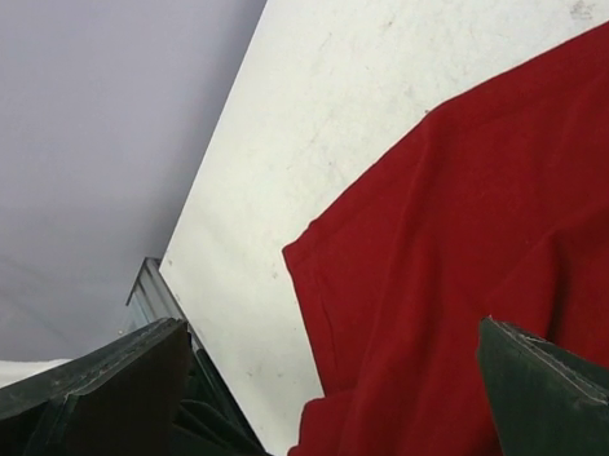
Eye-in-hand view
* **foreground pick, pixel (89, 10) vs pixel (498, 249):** Pixel (498, 249)
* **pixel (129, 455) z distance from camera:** 10 cm
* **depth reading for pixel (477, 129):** 37 cm
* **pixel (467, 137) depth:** 37 cm
